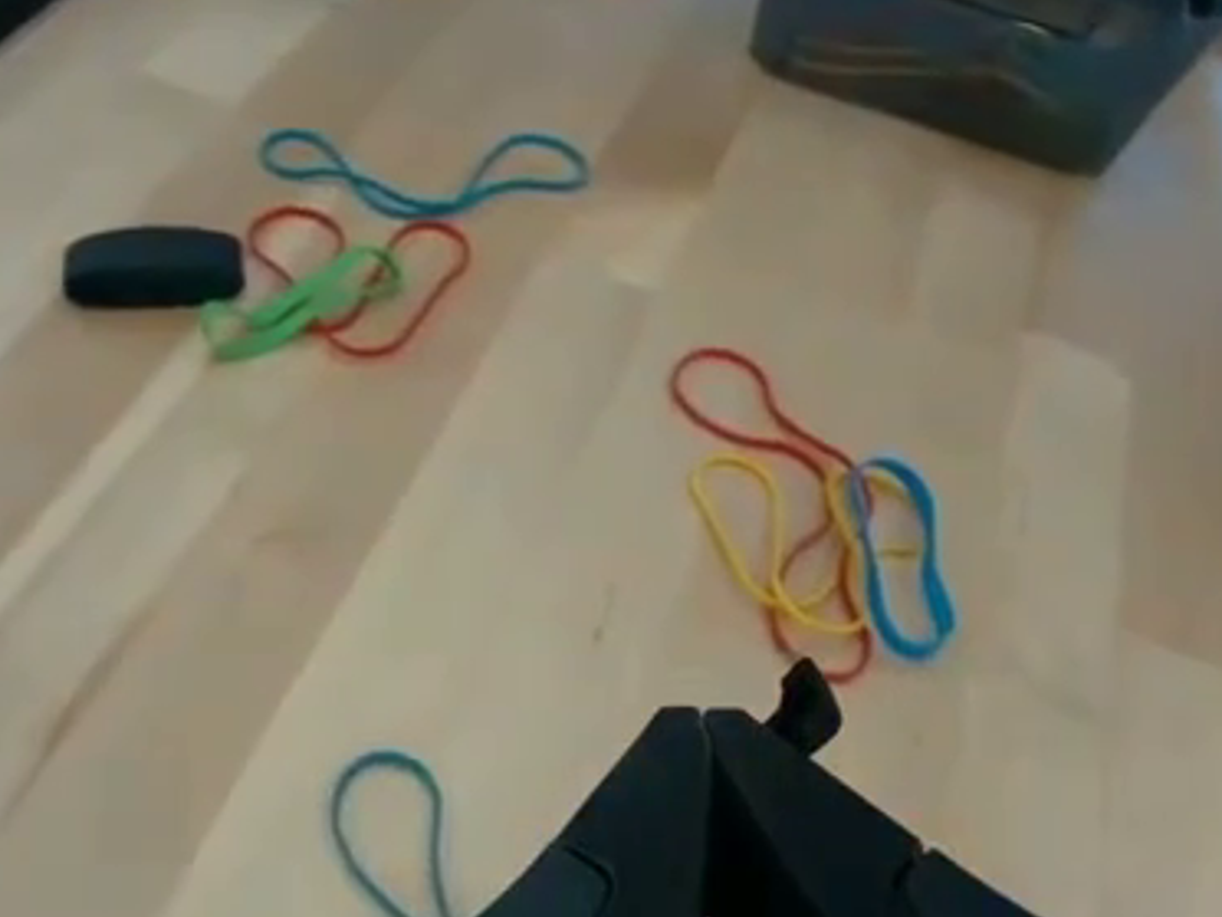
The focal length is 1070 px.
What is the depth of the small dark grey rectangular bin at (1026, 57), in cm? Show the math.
Physical span ≈ 17.6 cm
Opposite edges: (770, 72), (1187, 72)
Apparent span = 1187 − 770 = 417 px
Distance = focal length × physical span ÷ apparent span = 1070 × 17.6 ÷ 417 = 45.2 cm
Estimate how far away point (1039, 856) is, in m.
0.305
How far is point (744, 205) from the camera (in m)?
0.441
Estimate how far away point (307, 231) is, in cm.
39.5
